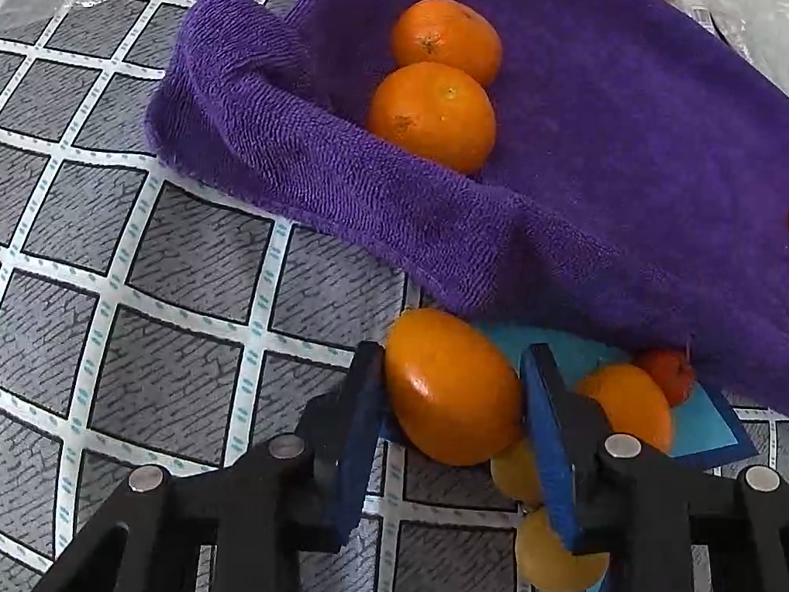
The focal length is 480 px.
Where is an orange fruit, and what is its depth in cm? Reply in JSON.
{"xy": [453, 394], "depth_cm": 10.4}
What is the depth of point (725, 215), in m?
0.212
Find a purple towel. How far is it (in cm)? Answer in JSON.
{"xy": [647, 170], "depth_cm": 20.4}
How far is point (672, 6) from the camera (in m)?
0.248
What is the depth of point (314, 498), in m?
0.068
